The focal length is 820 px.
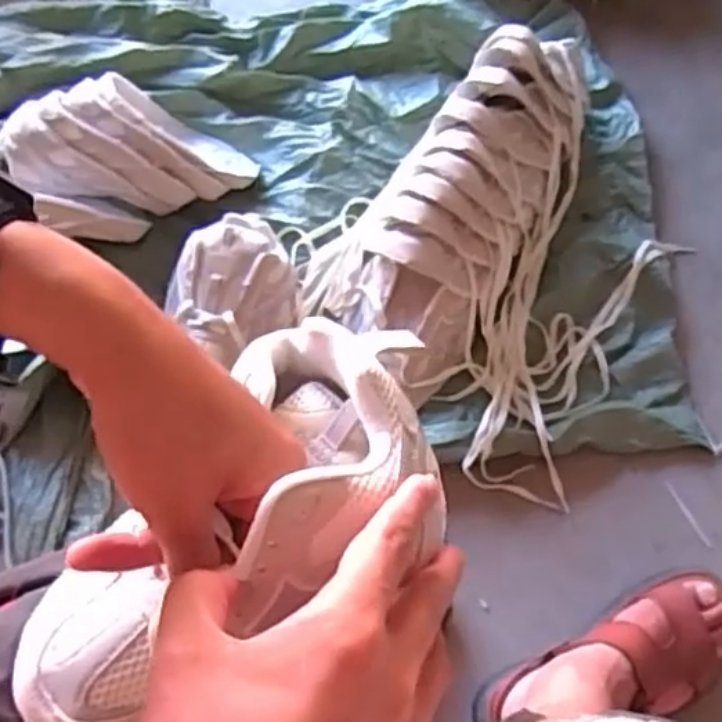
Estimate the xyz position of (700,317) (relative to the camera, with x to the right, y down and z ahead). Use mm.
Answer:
(423, -57, 987)

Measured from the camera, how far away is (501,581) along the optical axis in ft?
2.84

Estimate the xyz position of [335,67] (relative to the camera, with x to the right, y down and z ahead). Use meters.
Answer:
(-0.032, -0.424, 1.150)

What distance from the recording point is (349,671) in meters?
0.26

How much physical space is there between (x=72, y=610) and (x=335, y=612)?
0.17 metres

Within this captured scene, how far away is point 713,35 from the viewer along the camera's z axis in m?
1.16

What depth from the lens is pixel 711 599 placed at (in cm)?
78.7

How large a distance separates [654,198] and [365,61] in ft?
1.47

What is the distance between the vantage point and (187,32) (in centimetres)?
113.8

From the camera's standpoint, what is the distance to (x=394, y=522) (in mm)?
315

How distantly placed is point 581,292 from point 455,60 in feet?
1.31

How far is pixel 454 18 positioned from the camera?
3.630 feet

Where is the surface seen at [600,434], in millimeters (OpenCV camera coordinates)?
(269, 78, 897)

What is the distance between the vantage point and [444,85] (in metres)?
1.11

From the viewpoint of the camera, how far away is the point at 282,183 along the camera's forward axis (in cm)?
105.1
